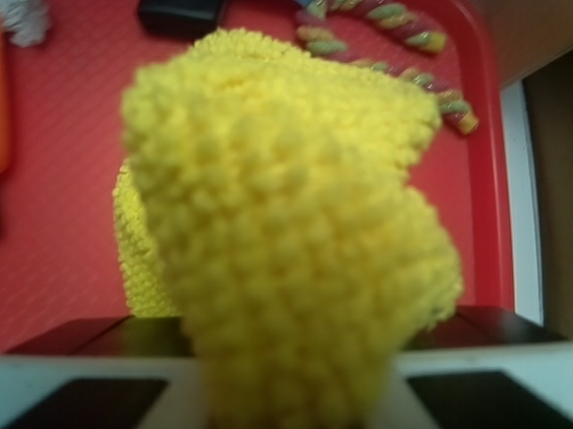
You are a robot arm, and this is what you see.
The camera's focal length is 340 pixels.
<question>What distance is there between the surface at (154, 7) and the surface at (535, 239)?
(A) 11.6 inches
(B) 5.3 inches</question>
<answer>A</answer>
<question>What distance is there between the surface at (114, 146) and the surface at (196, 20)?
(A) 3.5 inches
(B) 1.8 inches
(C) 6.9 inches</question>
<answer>A</answer>
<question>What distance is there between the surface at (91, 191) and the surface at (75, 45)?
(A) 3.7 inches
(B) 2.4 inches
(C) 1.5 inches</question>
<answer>A</answer>
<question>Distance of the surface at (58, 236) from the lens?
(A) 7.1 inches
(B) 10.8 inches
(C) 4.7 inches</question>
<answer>A</answer>
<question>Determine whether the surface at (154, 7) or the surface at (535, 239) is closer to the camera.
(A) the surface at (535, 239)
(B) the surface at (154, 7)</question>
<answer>B</answer>
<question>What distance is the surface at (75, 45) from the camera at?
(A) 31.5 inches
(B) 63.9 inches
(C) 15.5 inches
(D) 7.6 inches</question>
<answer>D</answer>
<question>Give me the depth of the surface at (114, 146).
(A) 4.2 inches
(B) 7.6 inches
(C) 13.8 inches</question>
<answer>B</answer>
